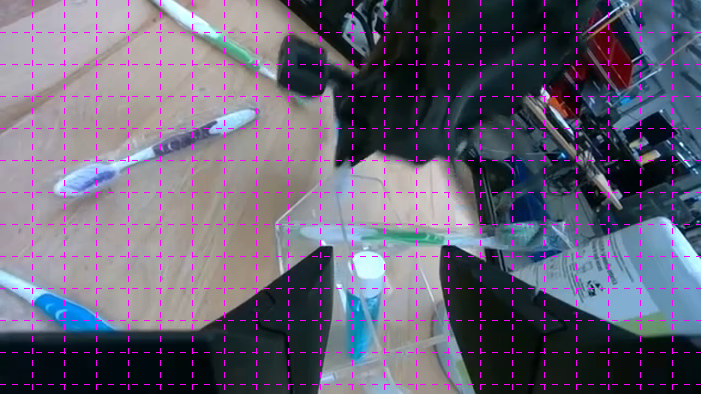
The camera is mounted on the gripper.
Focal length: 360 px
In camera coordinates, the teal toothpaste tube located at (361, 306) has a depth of 227 millimeters.
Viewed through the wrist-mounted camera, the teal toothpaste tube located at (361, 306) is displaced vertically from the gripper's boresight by 88 millimeters down.
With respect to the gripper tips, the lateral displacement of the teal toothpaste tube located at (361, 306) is 5 millimeters left.
